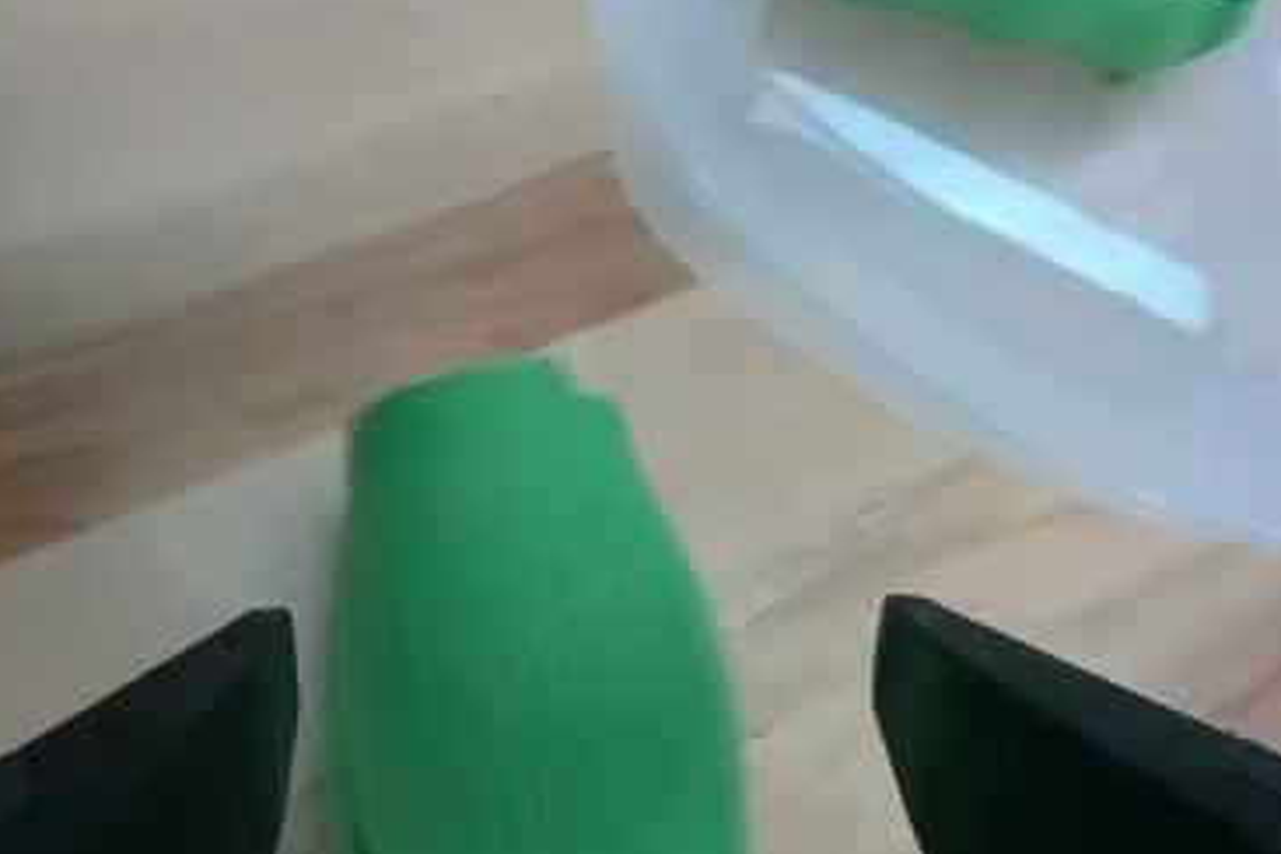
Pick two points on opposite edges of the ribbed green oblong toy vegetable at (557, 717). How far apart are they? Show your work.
Physical size ~ 4.4 cm
Edges: (330, 717), (733, 717)
Size in pixels = 733 - 330 = 403 px
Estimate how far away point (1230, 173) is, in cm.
21.3
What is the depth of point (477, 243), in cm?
18.1
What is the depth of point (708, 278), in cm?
18.7
